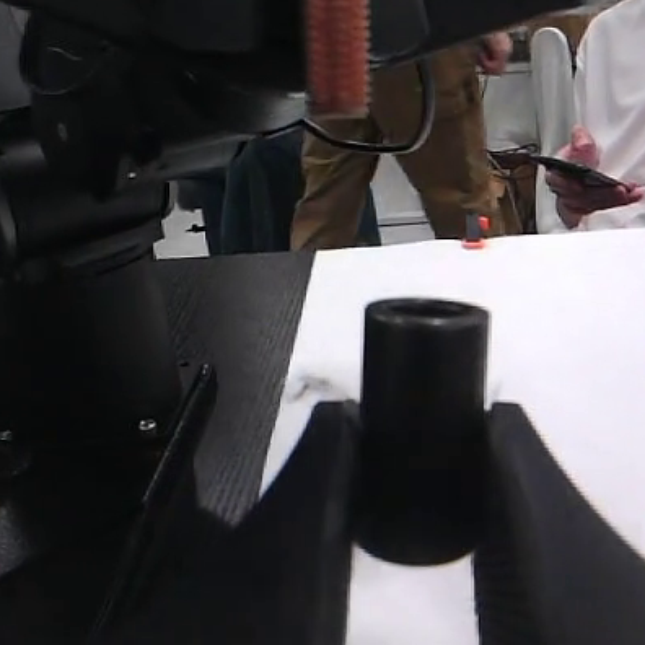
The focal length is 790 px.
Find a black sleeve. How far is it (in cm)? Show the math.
Location: (422, 414)
Edges: (359, 428), (486, 436)
Span in pixels = sqrt((486 - 359)**2 + (436 - 428)**2) = 127 px
Physical span ~ 1.8 cm
Depth = focal length * physical span / span in pixels = 790 * 1.8 / 127 = 11.2 cm
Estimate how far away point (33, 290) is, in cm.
36.0
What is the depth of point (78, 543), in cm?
32.4
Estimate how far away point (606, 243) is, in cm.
64.5
